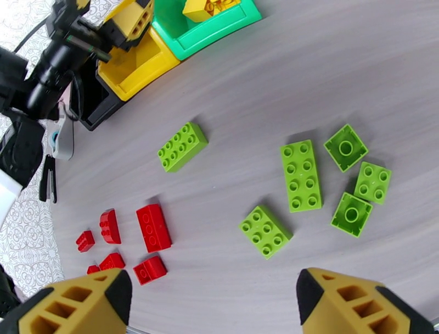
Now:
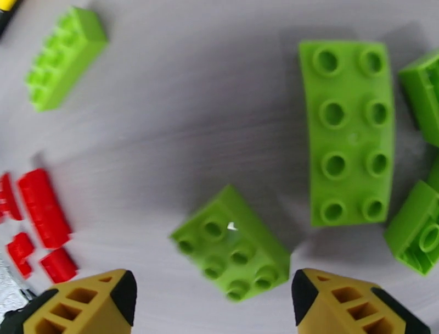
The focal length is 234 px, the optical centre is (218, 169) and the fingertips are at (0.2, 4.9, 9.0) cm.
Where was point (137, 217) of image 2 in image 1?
[218, 226]
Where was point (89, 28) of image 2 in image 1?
[199, 135]
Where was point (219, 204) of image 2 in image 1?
[258, 208]
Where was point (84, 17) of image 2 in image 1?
[195, 128]
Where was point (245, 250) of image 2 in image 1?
[268, 226]
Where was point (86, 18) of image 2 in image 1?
[196, 128]
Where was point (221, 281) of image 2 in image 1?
[259, 244]
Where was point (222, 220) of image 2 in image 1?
[259, 213]
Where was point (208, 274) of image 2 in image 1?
[253, 241]
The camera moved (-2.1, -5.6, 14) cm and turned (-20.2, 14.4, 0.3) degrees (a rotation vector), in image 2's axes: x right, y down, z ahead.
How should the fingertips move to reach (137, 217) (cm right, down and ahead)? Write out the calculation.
Match in image 1: (218, 226)
Lens distortion: small
Corrected for the turn = (218, 226) rotated by (20.2, -14.4, -0.3) degrees = (158, 142)
Parallax in y = 142 - 217 = -75 px
Pixels from centre = 142 - 169 = -27 px
Depth = (focal length * move down - pixels from centre * move ahead) / parallax = (234 * (-5.6) - (-27) * 14) / (-75) = (-1310.4 - (-378)) / (-75) = -932.4 / (-75) = 12.4 cm
Right of the camera ~ -4.5 cm
Down from the camera ~ 2.8 cm
From the fingertips = (right, down, depth) - fingertips = (-4.5, 2.8, 12.4) - (0.2, 4.9, 9.0) = (-4.7, -2.1, 3.4) cm
Between the fingers? no
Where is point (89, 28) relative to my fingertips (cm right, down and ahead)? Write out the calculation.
Match in image 1: (199, 135)
Lens distortion: too large to triangulate
Depth ~ 8.7 cm
Right of the camera ~ -6.7 cm
Down from the camera ~ -7.2 cm
From the fingertips = (right, down, depth) - fingertips = (-6.7, -7.2, 8.7) - (0.2, 4.9, 9.0) = (-6.9, -12.1, -0.3) cm
Between the fingers? no
